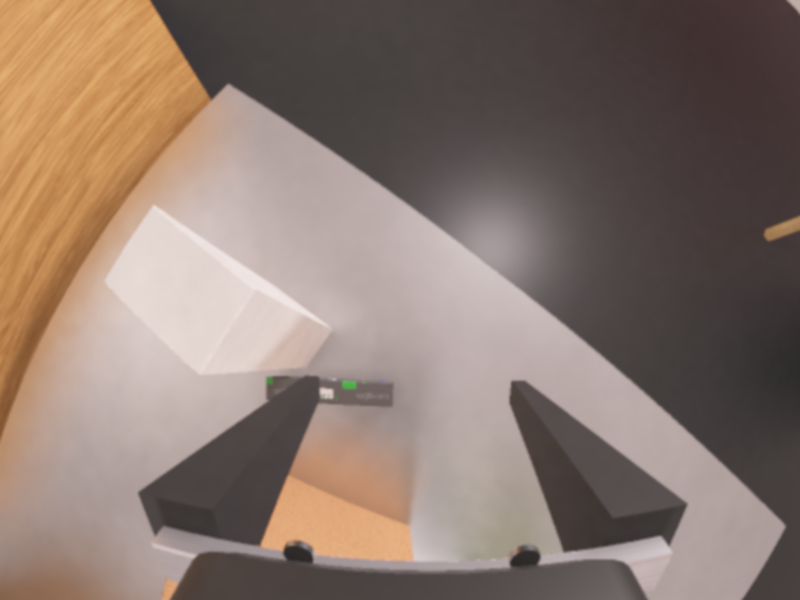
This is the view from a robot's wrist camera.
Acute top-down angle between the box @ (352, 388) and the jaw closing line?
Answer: 0 deg
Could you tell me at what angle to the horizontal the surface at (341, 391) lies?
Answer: 0 deg
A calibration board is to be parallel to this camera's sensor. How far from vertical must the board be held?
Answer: 82 deg
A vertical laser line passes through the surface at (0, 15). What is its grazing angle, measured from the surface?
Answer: 1 deg
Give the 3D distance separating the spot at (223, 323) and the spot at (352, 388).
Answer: 20.6 cm
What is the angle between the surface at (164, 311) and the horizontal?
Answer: 0 deg
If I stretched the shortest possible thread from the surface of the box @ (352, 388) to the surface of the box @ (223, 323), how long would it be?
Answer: 1.0 cm
